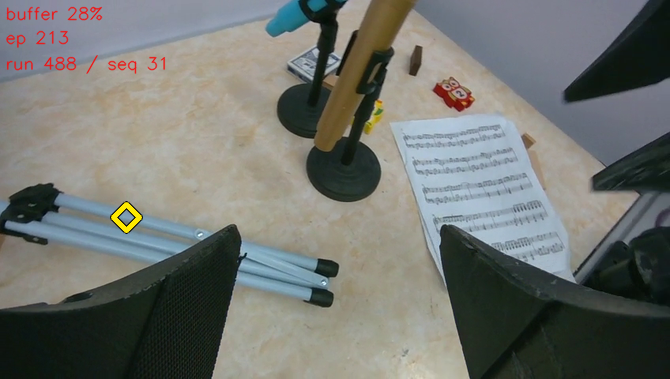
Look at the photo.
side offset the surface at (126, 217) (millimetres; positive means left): 222
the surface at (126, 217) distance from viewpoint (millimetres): 352
